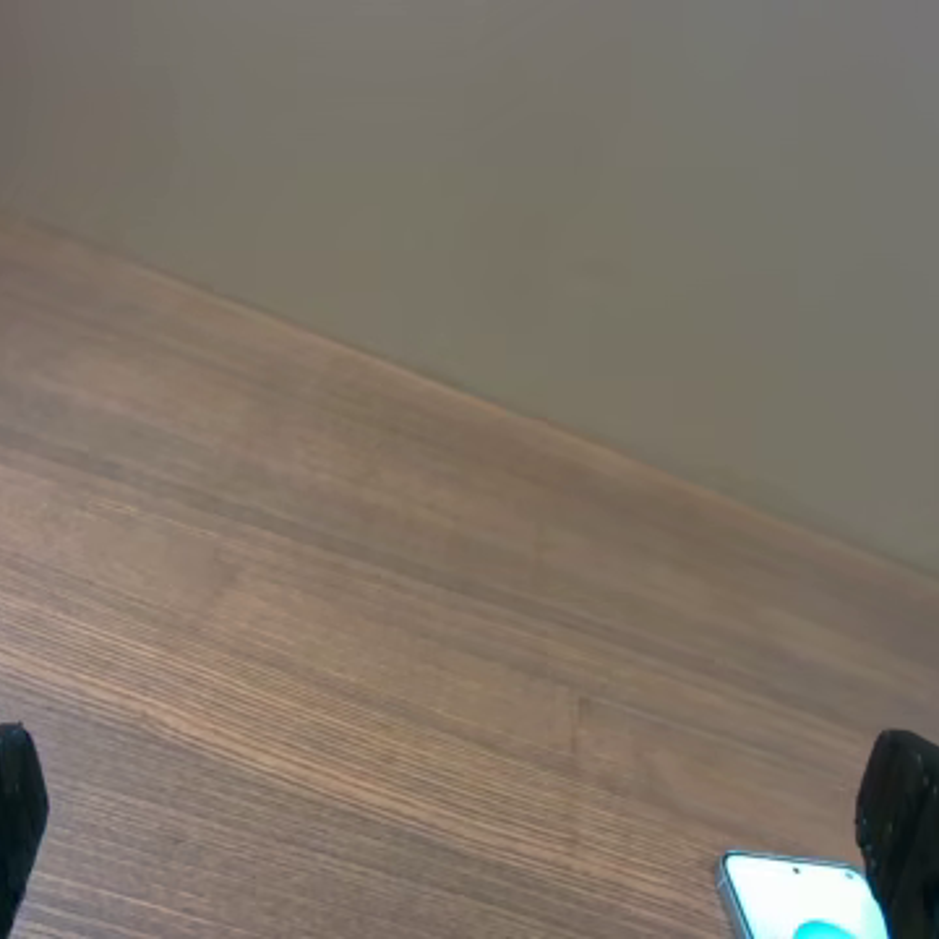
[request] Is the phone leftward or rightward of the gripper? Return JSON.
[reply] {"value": "right"}
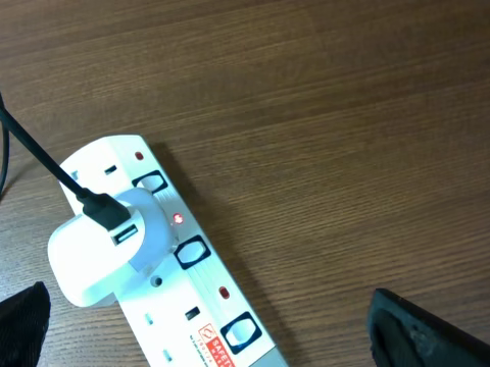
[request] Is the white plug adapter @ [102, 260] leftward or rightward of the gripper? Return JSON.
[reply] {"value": "left"}
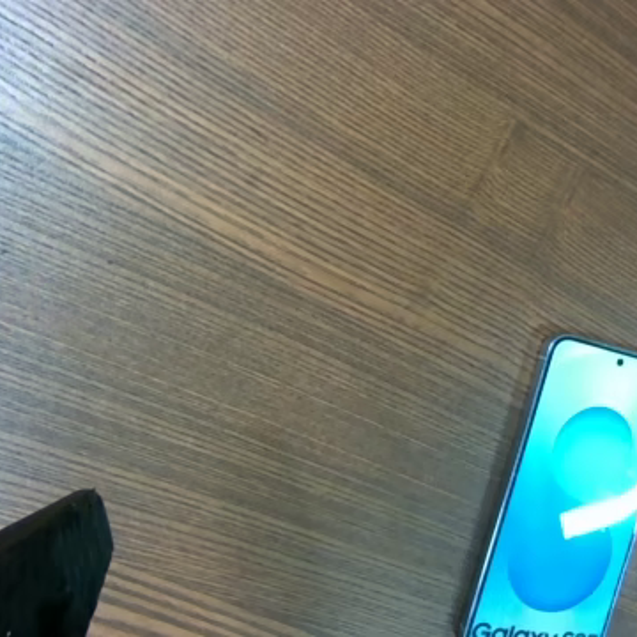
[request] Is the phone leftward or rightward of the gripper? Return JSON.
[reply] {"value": "right"}
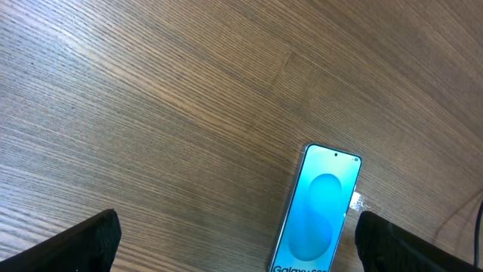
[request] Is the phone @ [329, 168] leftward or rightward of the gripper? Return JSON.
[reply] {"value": "right"}
